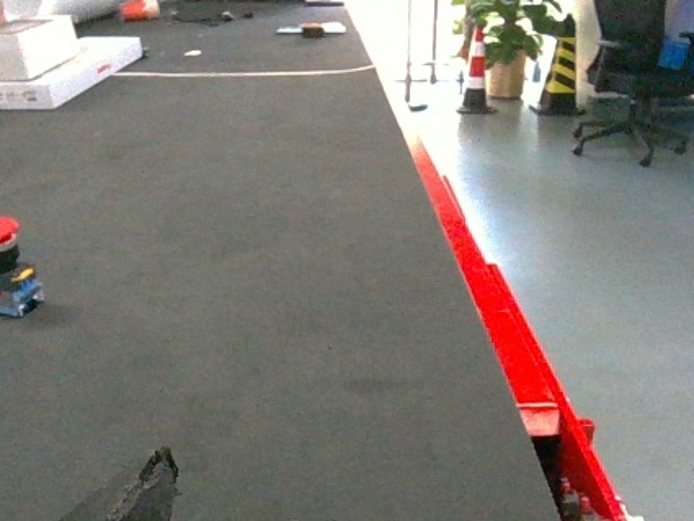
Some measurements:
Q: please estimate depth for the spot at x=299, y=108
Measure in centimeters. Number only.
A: 122.1
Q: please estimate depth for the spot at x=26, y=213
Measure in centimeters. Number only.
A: 78.8
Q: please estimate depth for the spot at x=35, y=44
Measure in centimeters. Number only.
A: 125.0
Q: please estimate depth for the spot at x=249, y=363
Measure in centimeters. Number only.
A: 50.6
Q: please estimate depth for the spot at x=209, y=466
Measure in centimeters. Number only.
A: 40.5
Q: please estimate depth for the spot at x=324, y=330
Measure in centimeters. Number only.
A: 54.9
